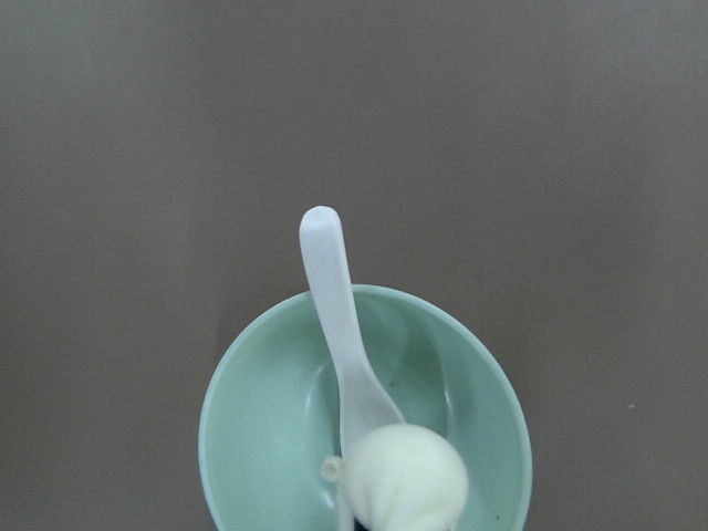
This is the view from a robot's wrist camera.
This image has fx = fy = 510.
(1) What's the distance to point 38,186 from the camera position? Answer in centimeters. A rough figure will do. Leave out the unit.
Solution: 31
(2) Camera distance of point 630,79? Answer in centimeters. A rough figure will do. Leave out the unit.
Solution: 24
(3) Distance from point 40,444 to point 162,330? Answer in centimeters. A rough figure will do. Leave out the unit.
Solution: 10
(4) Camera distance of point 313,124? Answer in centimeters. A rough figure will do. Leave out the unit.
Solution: 27
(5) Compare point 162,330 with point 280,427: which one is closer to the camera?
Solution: point 280,427
